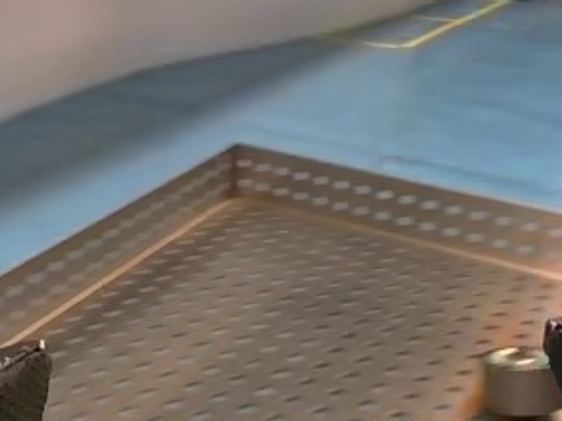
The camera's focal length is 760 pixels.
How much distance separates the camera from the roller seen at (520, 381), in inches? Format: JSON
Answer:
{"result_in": 12.6}
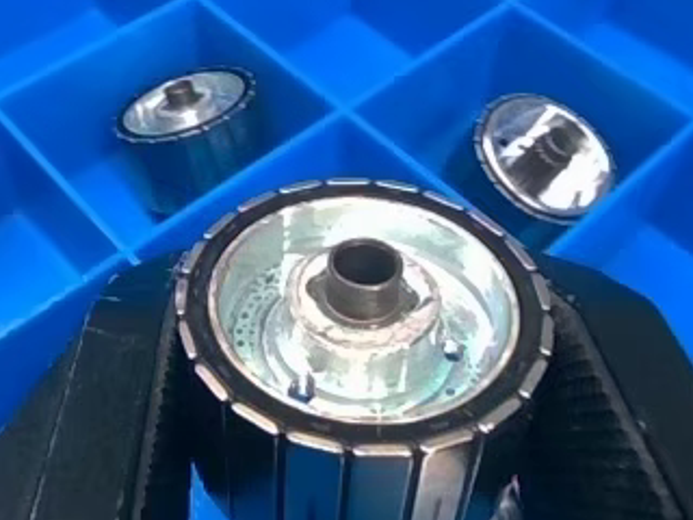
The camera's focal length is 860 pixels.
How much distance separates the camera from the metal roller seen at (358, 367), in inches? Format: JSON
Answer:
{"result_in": 3.0}
